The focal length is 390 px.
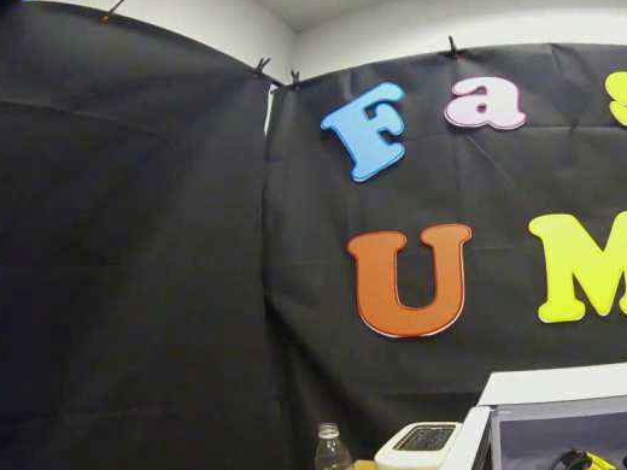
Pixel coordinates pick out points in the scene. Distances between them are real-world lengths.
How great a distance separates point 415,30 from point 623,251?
1.21m

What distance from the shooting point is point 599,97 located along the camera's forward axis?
2.692ft

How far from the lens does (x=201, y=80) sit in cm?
103.6

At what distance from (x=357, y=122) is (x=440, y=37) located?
0.55 metres

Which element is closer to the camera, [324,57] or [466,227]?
[466,227]

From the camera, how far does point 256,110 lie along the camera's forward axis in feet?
3.81

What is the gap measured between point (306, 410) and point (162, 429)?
39.7 cm

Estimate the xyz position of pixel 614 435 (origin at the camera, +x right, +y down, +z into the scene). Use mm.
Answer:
(421, 322, 356)

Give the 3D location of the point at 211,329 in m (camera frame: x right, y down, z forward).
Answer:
(-0.253, 0.235, 0.880)

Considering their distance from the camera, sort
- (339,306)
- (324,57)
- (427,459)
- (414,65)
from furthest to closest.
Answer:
(324,57), (414,65), (339,306), (427,459)

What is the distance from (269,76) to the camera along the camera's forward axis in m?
1.24

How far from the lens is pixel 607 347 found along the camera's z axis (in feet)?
2.09

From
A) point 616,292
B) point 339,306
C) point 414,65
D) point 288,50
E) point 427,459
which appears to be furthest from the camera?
point 288,50

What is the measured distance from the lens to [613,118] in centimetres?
79.0

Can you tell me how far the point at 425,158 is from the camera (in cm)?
98.9

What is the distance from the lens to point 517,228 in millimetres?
826

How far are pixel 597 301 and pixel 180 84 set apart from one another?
1.26 metres

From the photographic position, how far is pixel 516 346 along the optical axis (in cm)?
73.8

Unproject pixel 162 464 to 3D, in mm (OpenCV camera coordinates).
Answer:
(-391, 517, 676)

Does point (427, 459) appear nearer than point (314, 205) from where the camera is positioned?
Yes

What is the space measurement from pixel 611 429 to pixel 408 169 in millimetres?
838

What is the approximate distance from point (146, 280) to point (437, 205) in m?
0.72

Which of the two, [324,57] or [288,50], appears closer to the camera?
[324,57]
